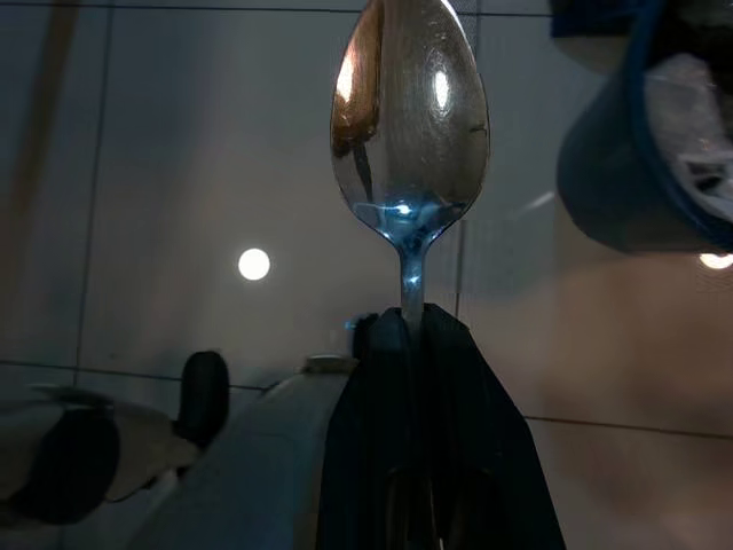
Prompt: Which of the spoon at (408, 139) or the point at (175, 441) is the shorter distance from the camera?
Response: spoon at (408, 139)

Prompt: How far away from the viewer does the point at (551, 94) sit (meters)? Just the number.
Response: 0.617

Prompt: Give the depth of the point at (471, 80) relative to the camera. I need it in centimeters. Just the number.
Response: 11.1

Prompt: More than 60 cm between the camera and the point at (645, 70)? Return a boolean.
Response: false

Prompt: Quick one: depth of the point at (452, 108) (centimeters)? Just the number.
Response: 11.2

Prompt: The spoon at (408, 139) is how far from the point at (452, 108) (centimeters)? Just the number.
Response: 1.3

